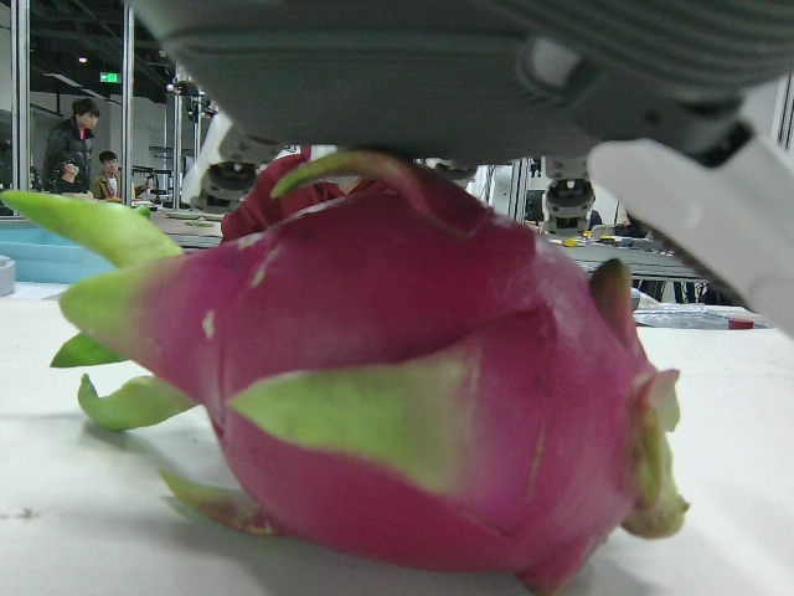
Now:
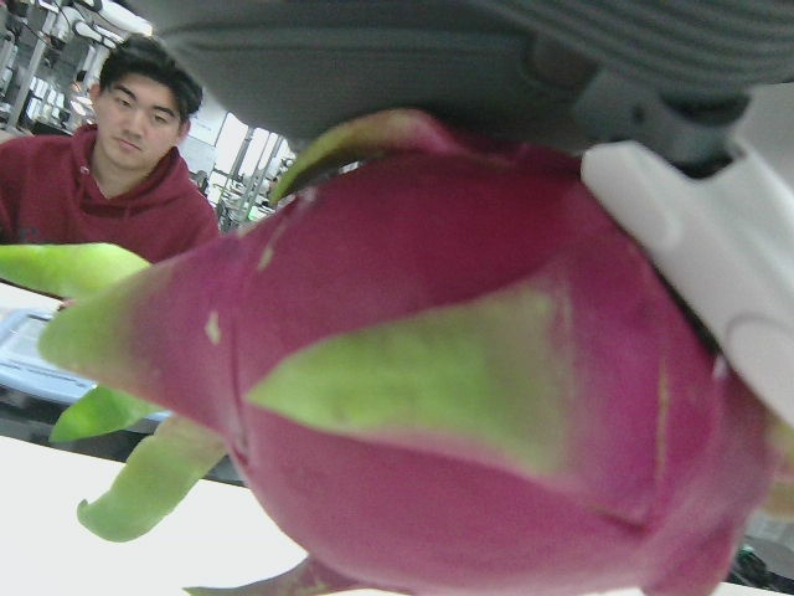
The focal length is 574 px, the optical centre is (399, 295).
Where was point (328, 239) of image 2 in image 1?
moved
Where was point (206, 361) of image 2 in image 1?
moved
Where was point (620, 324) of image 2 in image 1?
moved
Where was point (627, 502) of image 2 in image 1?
moved
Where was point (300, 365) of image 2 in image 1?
moved
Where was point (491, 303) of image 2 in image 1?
moved
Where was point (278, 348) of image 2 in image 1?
moved
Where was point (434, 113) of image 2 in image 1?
moved
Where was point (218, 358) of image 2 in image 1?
moved
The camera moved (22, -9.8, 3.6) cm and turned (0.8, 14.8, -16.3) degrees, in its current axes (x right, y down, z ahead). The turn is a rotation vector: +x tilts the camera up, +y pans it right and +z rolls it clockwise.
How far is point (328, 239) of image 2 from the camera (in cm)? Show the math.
Same point in image 1: it moved, so can't triangulate
Depth by eye ≈ 8.5 cm
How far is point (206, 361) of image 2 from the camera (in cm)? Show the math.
Same point in image 1: it moved, so can't triangulate
Depth by eye ≈ 9.5 cm
